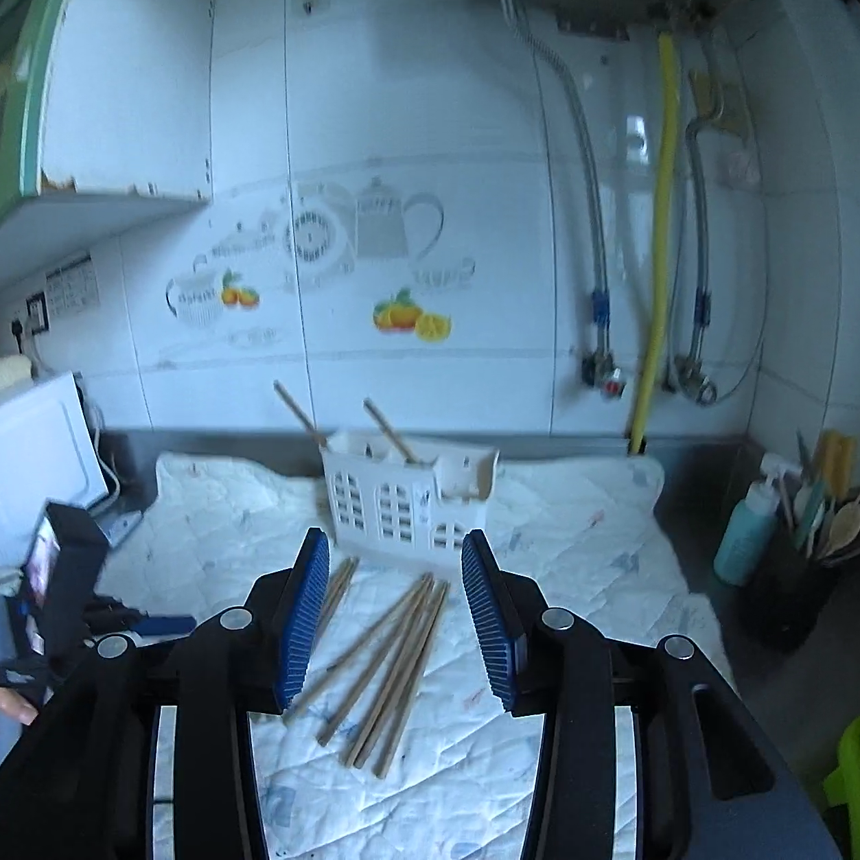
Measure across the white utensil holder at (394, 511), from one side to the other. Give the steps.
Actual span ≈ 14.9 cm
Opposite edges: (394, 564), (412, 438)
Apparent span = √((412 - 394)² + (564 - 438)²) = 127 px
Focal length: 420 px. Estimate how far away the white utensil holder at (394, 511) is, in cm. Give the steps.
Distance = focal length × actual span / apparent span = 420 × 14.9 / 127 = 49.3 cm
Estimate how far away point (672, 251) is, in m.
0.38
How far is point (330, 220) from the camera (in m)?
0.49
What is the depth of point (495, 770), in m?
0.24
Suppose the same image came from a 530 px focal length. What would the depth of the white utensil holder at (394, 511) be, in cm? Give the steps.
Distance = focal length × actual span / apparent span = 530 × 14.9 / 127 = 62.2 cm
